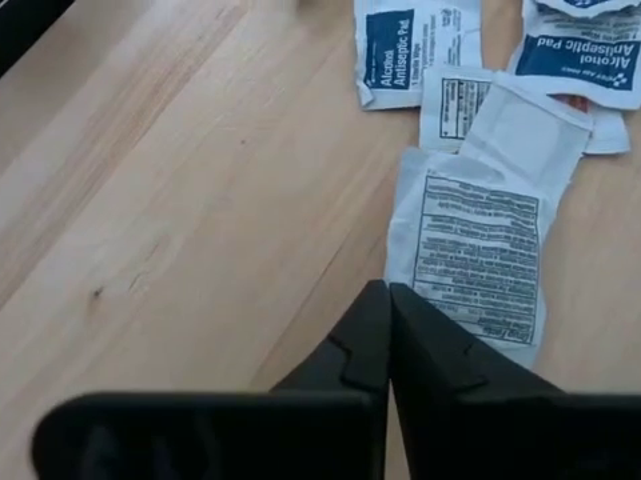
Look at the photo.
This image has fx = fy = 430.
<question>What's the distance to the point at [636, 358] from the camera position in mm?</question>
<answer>110 mm</answer>
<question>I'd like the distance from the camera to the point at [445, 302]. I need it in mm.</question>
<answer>117 mm</answer>
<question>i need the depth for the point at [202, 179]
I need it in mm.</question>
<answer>160 mm</answer>
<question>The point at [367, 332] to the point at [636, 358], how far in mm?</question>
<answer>83 mm</answer>
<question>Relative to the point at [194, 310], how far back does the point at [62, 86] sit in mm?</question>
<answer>51 mm</answer>
